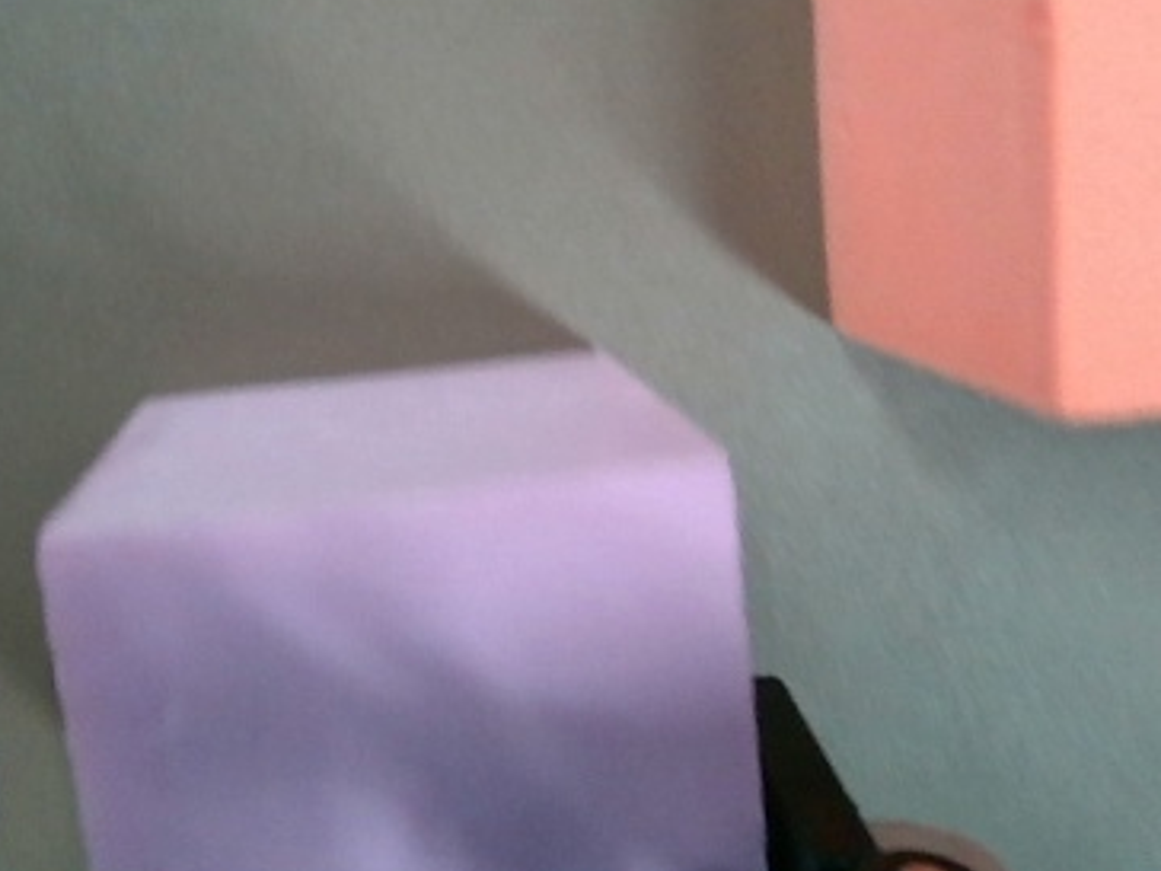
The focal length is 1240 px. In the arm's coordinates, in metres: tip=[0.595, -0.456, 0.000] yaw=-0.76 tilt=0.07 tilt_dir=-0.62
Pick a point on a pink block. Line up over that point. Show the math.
Pink block: at (406, 703)
Where the gripper would land: (356, 736)
Offset right in the picture ~ 0.005 m
Offset up in the picture ~ 0.028 m
Picture right, in the arm's axes = (cos(yaw), sin(yaw)) = (cos(-0.76), sin(-0.76)) = (0.725, -0.689)
Picture up, in the arm's axes = (-sin(yaw), cos(yaw)) = (0.689, 0.725)
Move = offset right * picture right + offset up * picture up = 0.005 * (0.725, -0.689) + 0.028 * (0.689, 0.725) = (0.023, 0.017) m
New position = tip + move = (0.595, -0.456) + (0.023, 0.017) = (0.618, -0.439) m
Length of the move = sqrt(0.023**2 + 0.017**2) = 0.029 m
Lined up already (within 0.02 m)? 0.029 >= 0.02, so no
